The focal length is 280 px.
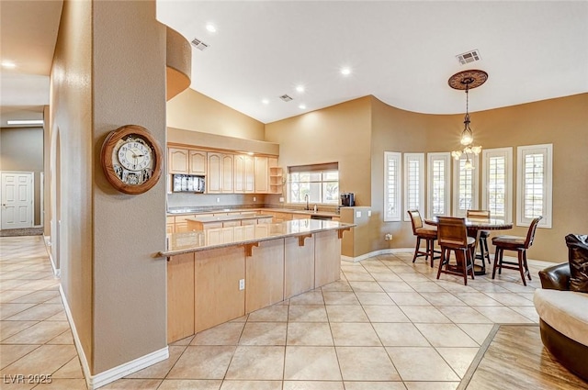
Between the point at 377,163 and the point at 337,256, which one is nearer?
the point at 337,256

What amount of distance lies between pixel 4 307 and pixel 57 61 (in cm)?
328

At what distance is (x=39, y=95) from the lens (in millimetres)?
6188

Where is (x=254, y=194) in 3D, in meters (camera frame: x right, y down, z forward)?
(-1.18, -0.03, 8.16)

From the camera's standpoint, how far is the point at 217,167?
701 centimetres

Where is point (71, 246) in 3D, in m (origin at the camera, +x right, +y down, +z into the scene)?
(-2.27, 0.52, 2.81)

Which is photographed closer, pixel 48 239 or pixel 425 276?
pixel 425 276

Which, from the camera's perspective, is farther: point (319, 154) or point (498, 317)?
point (319, 154)

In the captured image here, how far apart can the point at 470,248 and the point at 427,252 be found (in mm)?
1038

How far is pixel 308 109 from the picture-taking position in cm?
676

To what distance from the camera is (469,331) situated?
283cm

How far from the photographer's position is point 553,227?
16.8ft

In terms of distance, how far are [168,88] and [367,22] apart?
2760mm

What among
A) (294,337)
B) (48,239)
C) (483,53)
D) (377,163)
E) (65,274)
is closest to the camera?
(294,337)

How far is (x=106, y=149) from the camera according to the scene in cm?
199

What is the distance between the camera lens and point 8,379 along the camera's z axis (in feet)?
6.84

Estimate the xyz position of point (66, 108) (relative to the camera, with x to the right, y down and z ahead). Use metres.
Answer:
(-2.45, -0.93, 2.97)

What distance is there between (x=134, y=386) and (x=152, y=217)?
4.05ft

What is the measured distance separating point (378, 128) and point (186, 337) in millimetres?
5109

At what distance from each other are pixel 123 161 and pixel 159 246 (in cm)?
74

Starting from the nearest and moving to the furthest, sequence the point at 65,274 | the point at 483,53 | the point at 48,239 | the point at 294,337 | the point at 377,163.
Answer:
the point at 294,337 < the point at 65,274 < the point at 483,53 < the point at 377,163 < the point at 48,239

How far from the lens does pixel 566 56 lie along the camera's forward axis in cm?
405

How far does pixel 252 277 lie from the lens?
10.7ft
